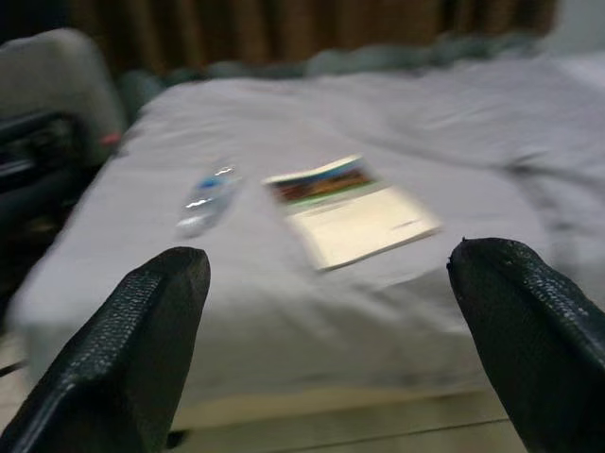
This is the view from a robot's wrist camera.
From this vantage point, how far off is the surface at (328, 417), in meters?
Its depth is about 0.848m.
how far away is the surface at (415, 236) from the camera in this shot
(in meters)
0.589m.
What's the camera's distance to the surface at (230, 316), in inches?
Its depth is about 20.4in.
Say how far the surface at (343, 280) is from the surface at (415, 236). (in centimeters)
That's roughly 13.9cm.
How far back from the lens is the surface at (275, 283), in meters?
It's 0.536m away.
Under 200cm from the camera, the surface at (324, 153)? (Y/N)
Y
